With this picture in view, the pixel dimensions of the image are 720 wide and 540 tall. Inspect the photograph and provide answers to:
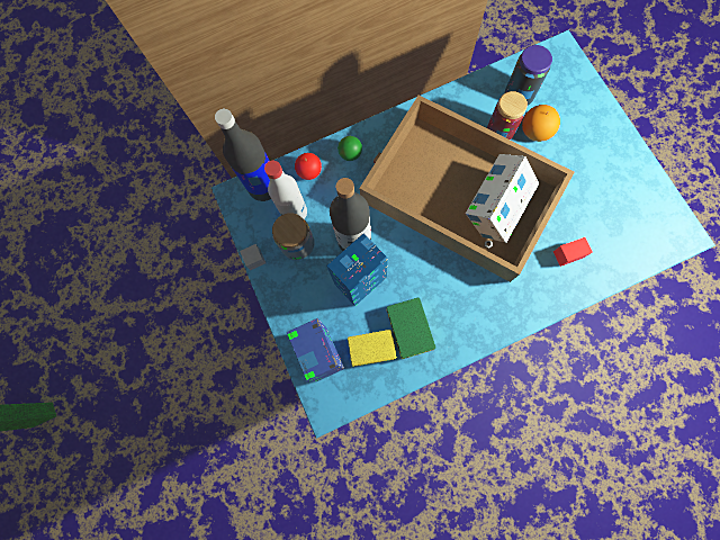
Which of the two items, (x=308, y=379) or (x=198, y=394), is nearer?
(x=308, y=379)

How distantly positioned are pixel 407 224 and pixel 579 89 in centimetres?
54.0

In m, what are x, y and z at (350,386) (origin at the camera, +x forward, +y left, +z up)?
(1.021, 0.020, -0.245)

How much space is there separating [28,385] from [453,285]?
1.615m

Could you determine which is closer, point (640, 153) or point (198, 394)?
point (640, 153)

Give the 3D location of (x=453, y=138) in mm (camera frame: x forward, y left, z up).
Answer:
(1142, -221, 309)

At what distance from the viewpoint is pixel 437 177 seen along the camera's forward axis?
112.1 cm

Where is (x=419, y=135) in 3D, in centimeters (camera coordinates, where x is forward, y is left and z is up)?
(114.8, -14.0, 31.8)

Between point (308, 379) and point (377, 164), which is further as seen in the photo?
point (377, 164)

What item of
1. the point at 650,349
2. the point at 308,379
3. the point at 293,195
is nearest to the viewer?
the point at 308,379

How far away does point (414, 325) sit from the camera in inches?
39.86

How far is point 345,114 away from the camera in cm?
174.3

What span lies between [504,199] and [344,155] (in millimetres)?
367

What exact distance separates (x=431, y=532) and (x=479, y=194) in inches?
45.99

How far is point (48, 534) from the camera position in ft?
5.368

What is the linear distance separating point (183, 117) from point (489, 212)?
1.497 meters

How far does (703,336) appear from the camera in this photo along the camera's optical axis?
1700mm

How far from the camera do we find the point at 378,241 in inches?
43.06

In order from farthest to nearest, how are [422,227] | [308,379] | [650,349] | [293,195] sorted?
[650,349], [422,227], [293,195], [308,379]

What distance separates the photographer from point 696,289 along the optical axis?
1.740 m

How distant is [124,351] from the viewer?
177.2cm

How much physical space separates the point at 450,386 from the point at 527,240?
78.1cm

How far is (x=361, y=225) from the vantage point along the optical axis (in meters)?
0.908
